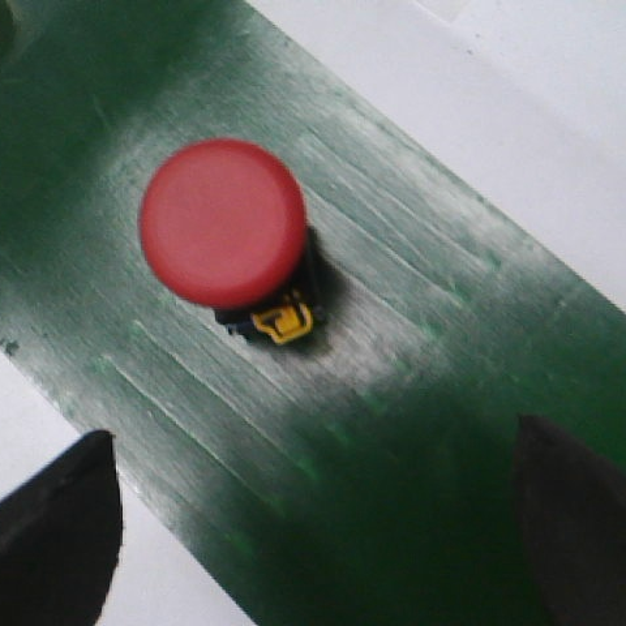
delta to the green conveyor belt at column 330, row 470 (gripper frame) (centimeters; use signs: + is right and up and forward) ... (0.3, -4.9, 7.0)
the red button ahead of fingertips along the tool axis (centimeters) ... 4.1
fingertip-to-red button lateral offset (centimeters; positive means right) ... -2.2
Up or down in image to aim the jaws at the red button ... up
